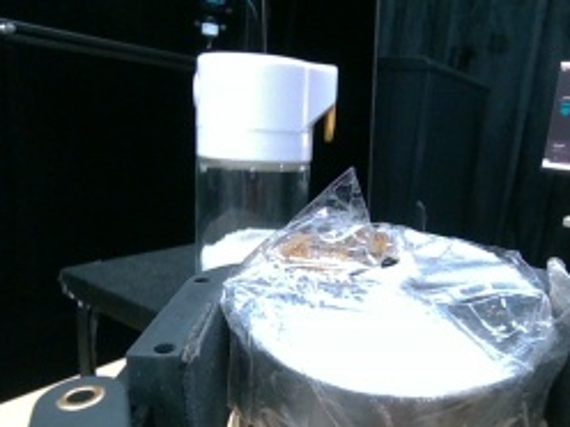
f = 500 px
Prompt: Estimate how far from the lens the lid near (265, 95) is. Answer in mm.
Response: about 230 millimetres

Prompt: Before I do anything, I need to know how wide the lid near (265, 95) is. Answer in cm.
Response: about 4.6 centimetres

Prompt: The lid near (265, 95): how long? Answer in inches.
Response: about 2.6 inches

